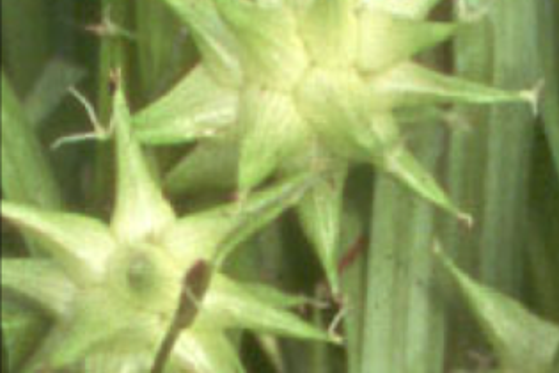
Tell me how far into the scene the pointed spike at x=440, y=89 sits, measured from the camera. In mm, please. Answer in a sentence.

The distance from the camera to the pointed spike at x=440, y=89 is 289 millimeters.

